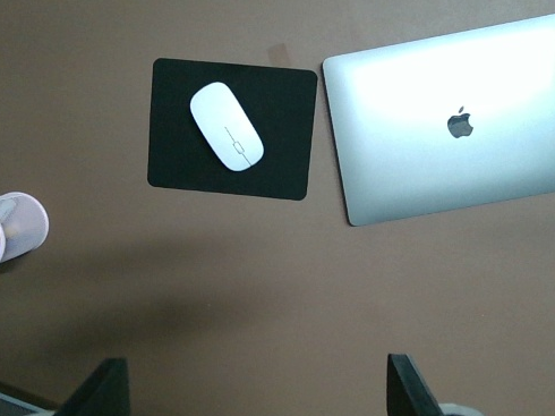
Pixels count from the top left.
- Find the distance between the surface at x=252, y=225 and the surface at x=108, y=201.
A) 30.8 cm B) 7.3 cm C) 19.1 cm D) 11.8 cm
- C
- For this image, determine the depth of the surface at x=36, y=75.
A) 18.1 cm B) 31.7 cm C) 55.7 cm
- C
- distance from camera to the surface at x=108, y=256?
A) 28.4 cm B) 40.9 cm C) 58.9 cm
- C
